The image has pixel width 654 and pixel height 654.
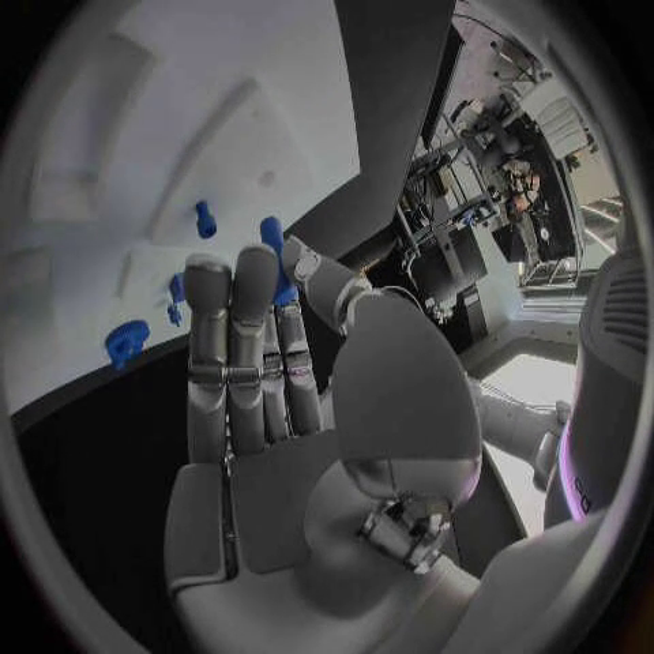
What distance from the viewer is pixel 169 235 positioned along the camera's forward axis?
4.03 inches

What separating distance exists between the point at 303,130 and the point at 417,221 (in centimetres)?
190.9

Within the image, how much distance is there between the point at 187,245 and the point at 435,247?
132.8 cm

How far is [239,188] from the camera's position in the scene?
11.5cm

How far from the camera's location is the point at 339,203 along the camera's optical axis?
25.0 cm

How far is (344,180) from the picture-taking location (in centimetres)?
19.5

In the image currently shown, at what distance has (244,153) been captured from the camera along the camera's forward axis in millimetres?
90

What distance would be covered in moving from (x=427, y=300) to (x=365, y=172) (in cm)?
112.6

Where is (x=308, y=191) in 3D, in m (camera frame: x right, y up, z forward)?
(-0.015, 0.116, 0.176)

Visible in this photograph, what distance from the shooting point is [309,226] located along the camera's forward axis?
267 millimetres

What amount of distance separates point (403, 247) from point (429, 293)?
38.0 cm

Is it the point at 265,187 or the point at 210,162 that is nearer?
the point at 210,162

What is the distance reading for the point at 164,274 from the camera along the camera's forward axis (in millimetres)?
132

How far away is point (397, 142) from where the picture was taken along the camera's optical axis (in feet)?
0.54

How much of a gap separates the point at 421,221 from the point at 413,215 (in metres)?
0.09

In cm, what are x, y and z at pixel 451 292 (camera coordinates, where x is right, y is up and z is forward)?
(86.7, 17.7, 103.2)

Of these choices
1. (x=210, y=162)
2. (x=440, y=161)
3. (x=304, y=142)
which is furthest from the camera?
(x=440, y=161)

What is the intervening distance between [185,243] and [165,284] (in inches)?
2.13

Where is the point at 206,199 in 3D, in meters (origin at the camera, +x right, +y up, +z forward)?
(-0.082, 0.071, 0.101)

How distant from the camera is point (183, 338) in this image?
0.32m

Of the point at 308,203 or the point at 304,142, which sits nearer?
the point at 304,142

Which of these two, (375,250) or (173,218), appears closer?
(173,218)

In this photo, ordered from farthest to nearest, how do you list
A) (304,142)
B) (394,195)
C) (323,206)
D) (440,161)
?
(440,161) > (394,195) > (323,206) > (304,142)
